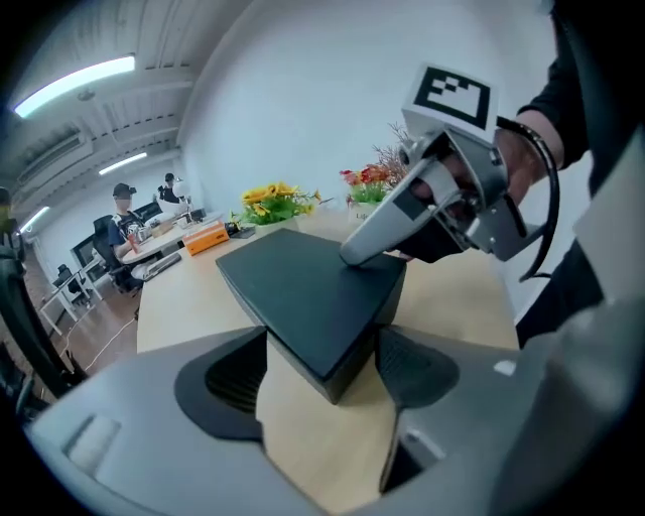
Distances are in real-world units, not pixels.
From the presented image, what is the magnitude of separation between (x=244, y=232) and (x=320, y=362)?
62.2 cm

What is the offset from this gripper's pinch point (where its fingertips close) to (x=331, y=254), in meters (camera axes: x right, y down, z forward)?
(0.000, -0.054, 0.019)

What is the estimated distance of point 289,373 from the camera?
0.147 meters

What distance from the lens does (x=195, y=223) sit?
101.5 cm

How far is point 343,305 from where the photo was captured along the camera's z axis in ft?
0.310

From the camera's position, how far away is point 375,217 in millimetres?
105

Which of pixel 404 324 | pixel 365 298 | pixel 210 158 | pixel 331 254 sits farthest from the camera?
pixel 210 158

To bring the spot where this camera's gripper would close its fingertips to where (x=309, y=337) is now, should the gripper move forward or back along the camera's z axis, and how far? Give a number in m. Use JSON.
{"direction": "back", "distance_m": 0.030}

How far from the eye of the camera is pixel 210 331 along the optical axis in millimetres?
199

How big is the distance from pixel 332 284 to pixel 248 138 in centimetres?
176.8

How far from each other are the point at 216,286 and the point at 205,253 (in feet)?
0.831

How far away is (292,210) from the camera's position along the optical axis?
1.242 ft

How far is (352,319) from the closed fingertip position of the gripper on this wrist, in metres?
0.030

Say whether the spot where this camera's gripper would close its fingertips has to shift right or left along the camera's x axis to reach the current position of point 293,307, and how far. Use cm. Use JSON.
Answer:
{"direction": "left", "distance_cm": 2.6}

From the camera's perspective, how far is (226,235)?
0.523m

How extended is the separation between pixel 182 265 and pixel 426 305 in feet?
2.166

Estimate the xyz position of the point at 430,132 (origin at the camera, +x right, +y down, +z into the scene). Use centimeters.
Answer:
(7.4, -8.3, 7.3)

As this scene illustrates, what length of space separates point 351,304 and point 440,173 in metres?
0.107

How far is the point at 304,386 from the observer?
0.133m

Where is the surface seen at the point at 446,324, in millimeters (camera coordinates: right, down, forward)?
(172, 95, 162)

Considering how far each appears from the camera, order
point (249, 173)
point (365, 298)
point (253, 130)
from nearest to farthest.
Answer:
point (365, 298)
point (253, 130)
point (249, 173)

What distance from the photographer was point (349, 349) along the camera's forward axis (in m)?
0.073

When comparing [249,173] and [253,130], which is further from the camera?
[249,173]

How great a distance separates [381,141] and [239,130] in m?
1.496

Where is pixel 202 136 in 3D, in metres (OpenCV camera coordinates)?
(-1.999, -1.986, 1.749)

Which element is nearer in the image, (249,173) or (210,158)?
(249,173)

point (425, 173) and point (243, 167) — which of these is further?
point (243, 167)
